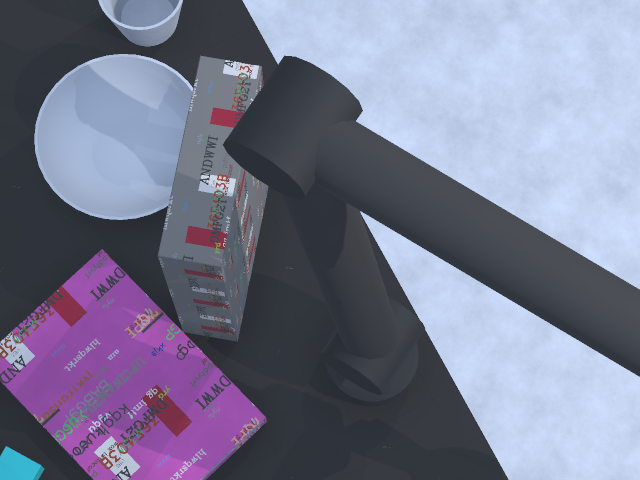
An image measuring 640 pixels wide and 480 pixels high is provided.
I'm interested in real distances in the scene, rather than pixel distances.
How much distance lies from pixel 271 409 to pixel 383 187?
642 mm

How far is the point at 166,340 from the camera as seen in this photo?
204.5 cm

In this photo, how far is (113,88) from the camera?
6.960 feet

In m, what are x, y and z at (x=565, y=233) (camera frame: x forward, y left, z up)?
(3.059, -0.366, 0.010)

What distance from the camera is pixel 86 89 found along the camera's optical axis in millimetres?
2112

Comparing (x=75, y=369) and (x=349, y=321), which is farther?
(x=75, y=369)

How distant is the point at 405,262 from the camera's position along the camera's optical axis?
305.0 cm

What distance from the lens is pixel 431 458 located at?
203.8 centimetres

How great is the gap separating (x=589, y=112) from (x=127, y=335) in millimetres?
1254

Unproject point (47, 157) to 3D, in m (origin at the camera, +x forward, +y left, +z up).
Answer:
(2.082, 0.277, 0.084)

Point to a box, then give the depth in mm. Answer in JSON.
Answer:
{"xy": [213, 206], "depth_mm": 1795}

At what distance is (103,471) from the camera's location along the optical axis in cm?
201.1

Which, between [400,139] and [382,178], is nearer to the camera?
[382,178]

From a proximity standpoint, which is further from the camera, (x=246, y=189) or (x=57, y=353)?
(x=57, y=353)

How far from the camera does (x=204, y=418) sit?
202.4 centimetres

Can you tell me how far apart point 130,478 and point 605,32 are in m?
1.406

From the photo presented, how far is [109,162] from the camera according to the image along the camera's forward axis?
2.119m

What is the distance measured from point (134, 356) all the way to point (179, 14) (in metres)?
0.365
